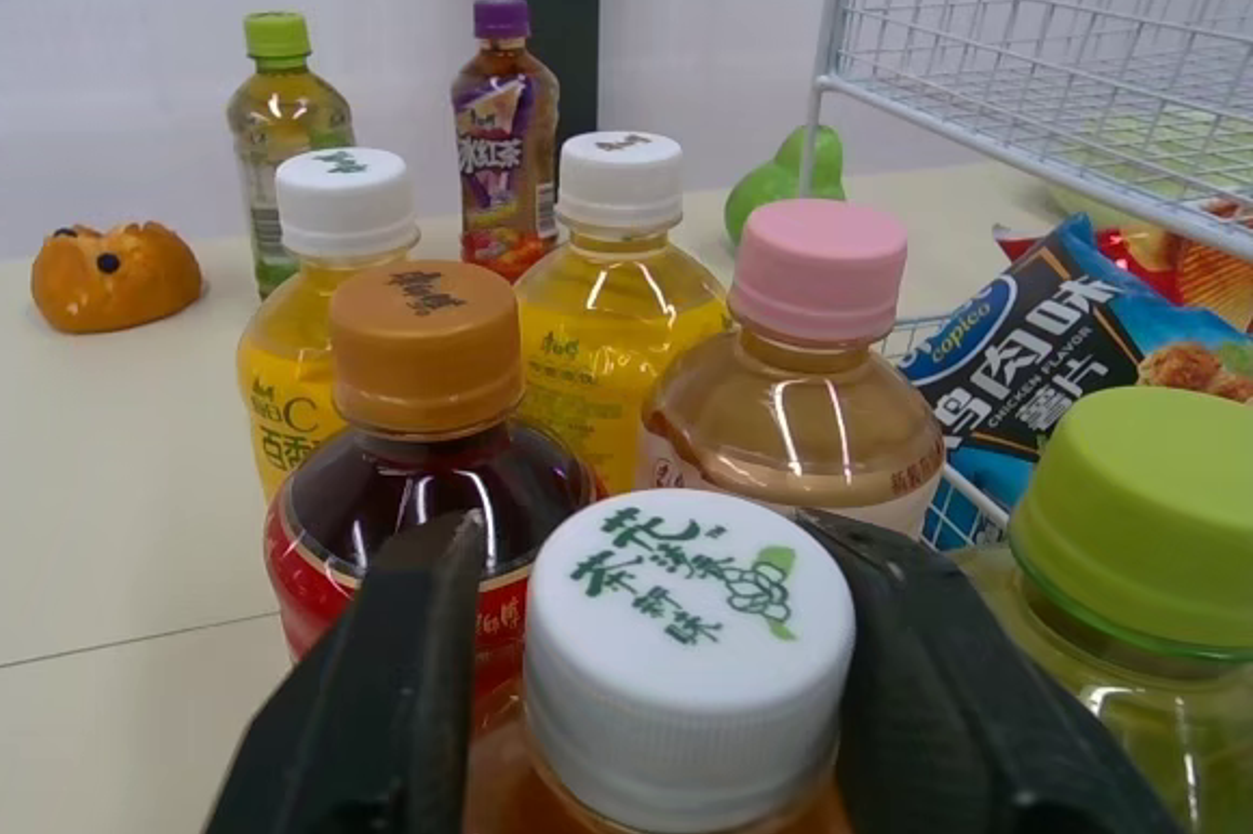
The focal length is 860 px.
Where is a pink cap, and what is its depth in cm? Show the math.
Position in the image: (817, 271)
Edges: (739, 255), (899, 285)
Apparent size = √((899 − 739)² + (285 − 255)²) = 163 px
Real size ≈ 2.8 cm
Depth = focal length × real size / apparent size = 860 × 2.8 / 163 = 14.8 cm
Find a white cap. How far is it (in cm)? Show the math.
Position in the image: (688, 614)
Edges: (689, 491), (689, 832)
Apparent size = 832 − 491 = 341 px
Real size ≈ 3.3 cm
Depth = focal length × real size / apparent size = 860 × 3.3 / 341 = 8.3 cm
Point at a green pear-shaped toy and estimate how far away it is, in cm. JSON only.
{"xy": [770, 182], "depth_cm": 51.3}
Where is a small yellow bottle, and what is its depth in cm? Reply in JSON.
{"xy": [348, 195], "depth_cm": 17.8}
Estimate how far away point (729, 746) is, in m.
0.07
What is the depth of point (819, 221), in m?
0.15
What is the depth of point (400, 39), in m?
0.69
